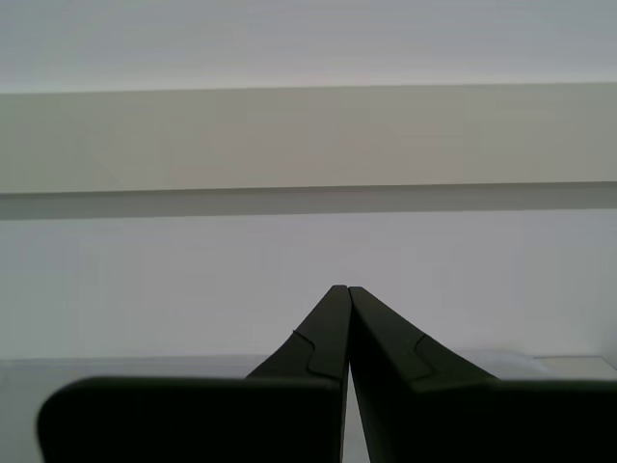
<question>which of the surface at column 41, row 332 and the surface at column 51, row 95 does the camera see from farther away</question>
<answer>surface at column 41, row 332</answer>
<question>What's the depth of the surface at column 303, row 128 in this frame? (in cm) Number only.</question>
<answer>40.5</answer>
<question>Depth to the surface at column 249, row 354, please. (in cm) Number only.</question>
<answer>55.2</answer>
<question>Find the distance between the surface at column 544, row 220 and the camera. (in cm) Number only.</question>
<answer>48.0</answer>
<question>What's the camera's distance to the surface at column 140, row 330? (in cm) Number only.</question>
<answer>54.7</answer>
